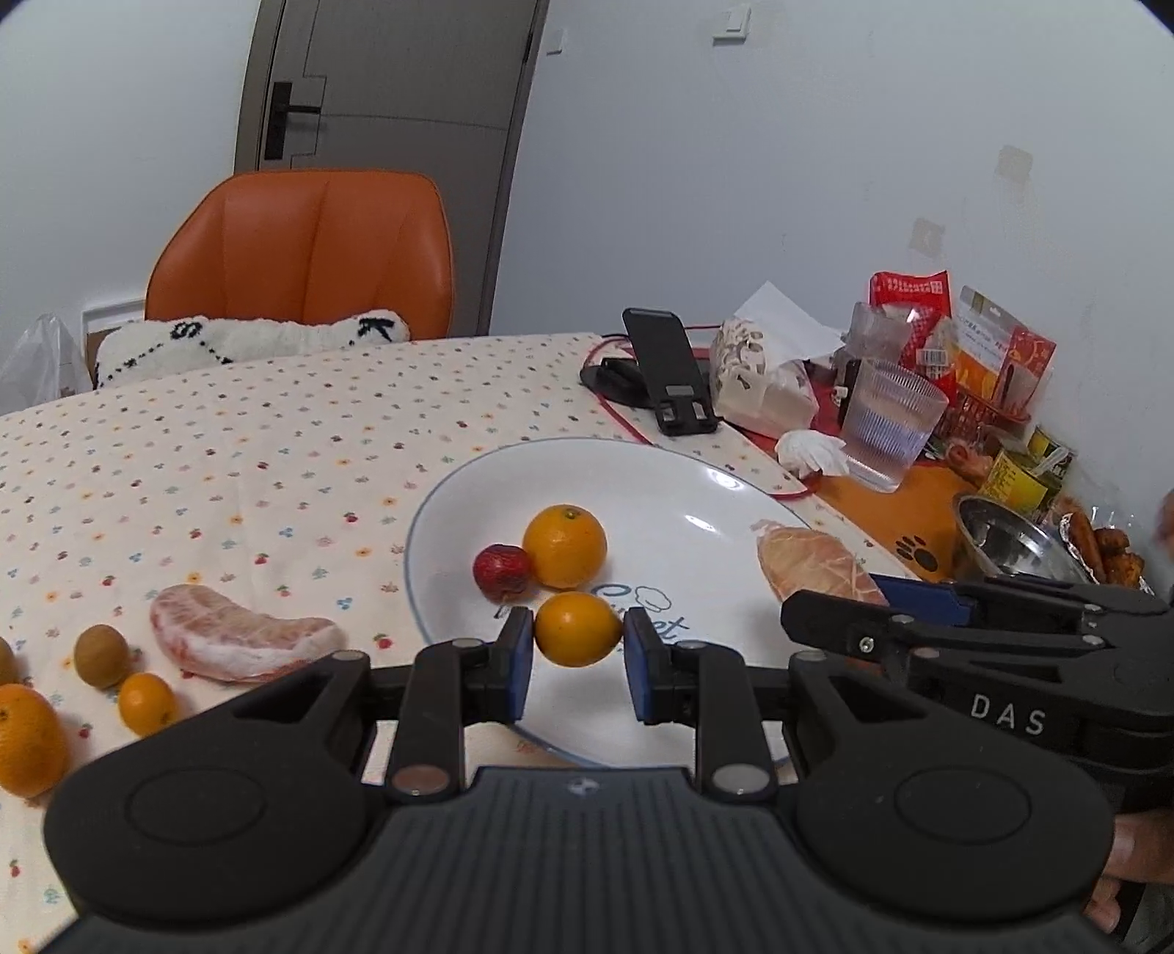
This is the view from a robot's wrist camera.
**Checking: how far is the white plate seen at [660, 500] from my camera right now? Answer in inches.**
~12.2 in

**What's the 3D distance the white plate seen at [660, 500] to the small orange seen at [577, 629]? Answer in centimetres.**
~17.0 cm

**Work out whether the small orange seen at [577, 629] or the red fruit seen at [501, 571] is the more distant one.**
the red fruit

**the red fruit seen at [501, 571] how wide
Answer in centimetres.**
~2.6 cm

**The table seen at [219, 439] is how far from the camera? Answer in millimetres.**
~308 mm

